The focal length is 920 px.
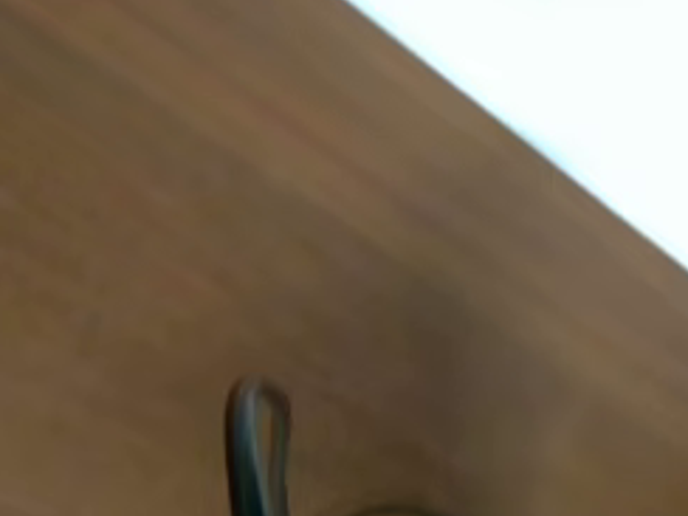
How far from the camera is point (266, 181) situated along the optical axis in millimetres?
533

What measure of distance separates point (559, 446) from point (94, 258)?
1.109 feet

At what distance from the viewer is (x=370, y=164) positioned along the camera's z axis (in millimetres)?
586

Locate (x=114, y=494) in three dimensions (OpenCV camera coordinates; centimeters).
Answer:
(-11.0, 11.3, 42.5)

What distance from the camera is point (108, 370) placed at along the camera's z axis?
0.441m

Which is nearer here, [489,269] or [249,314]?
[249,314]

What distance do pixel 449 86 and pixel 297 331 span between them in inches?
9.13

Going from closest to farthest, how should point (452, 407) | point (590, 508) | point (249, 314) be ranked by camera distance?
point (249, 314)
point (452, 407)
point (590, 508)

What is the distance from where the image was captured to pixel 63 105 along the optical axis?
0.469m

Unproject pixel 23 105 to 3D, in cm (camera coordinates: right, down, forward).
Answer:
(-16.1, -7.6, 45.6)

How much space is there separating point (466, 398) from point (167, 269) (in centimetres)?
21.3

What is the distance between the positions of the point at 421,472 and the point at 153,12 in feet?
1.007

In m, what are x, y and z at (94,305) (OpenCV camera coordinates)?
(-0.124, 0.024, 0.447)

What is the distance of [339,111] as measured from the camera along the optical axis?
583 mm

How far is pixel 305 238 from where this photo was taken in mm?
538

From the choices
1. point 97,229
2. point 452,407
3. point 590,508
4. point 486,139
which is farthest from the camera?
point 486,139

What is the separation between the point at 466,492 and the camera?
0.557 meters

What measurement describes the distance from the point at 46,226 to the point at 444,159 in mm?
286

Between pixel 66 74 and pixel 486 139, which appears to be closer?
pixel 66 74

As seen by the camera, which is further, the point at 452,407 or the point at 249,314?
the point at 452,407

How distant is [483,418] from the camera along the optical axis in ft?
1.908

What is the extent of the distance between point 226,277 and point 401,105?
0.193 metres

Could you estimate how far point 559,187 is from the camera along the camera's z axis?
0.693 metres
